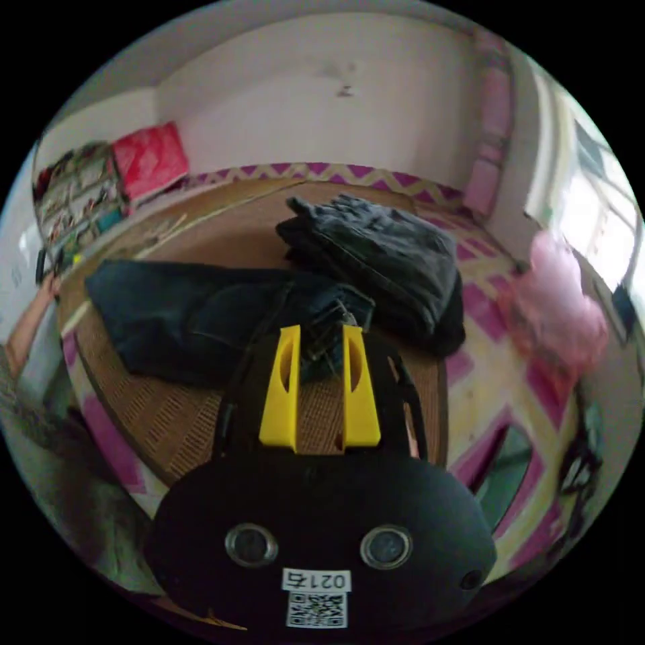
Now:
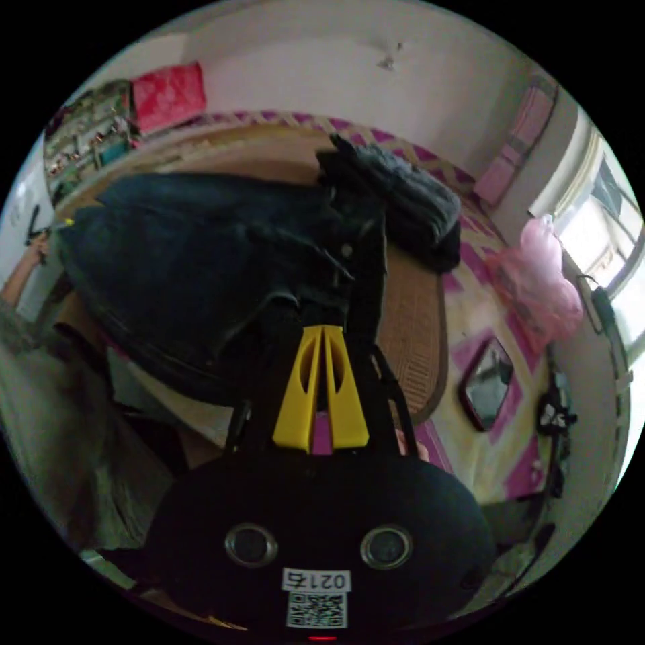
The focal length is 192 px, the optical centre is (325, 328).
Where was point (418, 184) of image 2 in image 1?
[401, 241]
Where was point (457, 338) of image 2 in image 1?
[463, 448]
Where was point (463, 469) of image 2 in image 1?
hidden
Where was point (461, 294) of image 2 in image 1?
[470, 375]
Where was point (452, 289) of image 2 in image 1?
[458, 374]
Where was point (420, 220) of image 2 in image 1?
[408, 303]
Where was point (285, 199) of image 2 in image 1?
[244, 306]
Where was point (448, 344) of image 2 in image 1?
[451, 459]
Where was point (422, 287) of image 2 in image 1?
[419, 389]
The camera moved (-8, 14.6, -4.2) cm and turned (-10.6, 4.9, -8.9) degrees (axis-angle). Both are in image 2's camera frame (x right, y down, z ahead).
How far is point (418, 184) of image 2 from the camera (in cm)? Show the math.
In image 1: (401, 241)
Lens distortion: too large to triangulate
Depth ≈ 36.5 cm
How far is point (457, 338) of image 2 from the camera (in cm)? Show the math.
In image 1: (463, 448)
Lens distortion: too large to triangulate
Depth ≈ 30.6 cm
